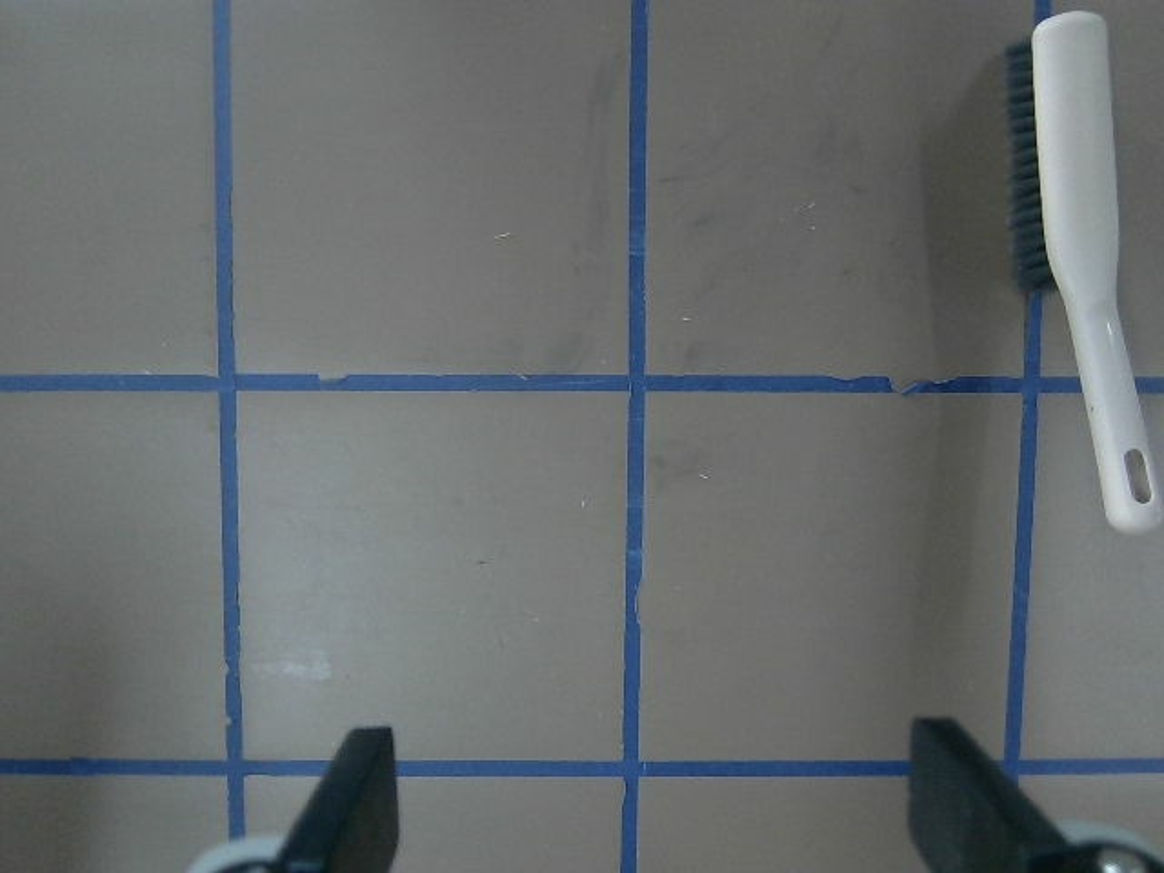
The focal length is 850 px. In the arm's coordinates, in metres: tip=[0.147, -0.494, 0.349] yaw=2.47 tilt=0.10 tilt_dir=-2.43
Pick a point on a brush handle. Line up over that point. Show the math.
Brush handle: at (1124, 462)
Spot straight below the gripper: (601, 529)
Error right in the picture ≈ 0.268 m
Error up in the picture ≈ 0.037 m
Picture right, in the arm's axes = (cos(yaw), sin(yaw)) = (cos(2.47), sin(2.47)) = (-0.783, 0.622)
Picture up, in the arm's axes = (-sin(yaw), cos(yaw)) = (-0.622, -0.783)
Move = error right × picture right + error up × picture up = 0.268 × (-0.783, 0.622) + 0.037 × (-0.622, -0.783) = (-0.233, 0.138) m
Goal = tip + move = (0.147, -0.494) + (-0.233, 0.138) = (-0.086, -0.356) m
Distance to move = √((-0.233)² + 0.138²) = 0.271 m
Lined up to begin with (within 0.02 m)? 0.271 ≥ 0.02, so no
